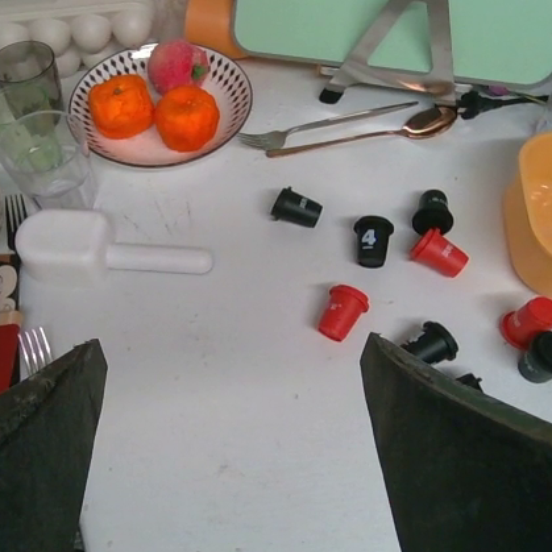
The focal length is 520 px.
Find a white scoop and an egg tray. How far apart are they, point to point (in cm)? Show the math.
White scoop: at (69, 248), depth ≈ 46.9 cm
Egg tray: at (88, 24), depth ≈ 58.8 cm
Gap across the image ≈ 26.2 cm
Depth gap = 58.8 - 46.9 = 11.9 cm
Total distance = √(gap across the image² + depth gap²) = √(26.2² + 11.9²) = 28.8 cm
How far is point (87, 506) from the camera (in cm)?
39.2
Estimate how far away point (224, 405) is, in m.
0.426
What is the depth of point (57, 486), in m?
0.105
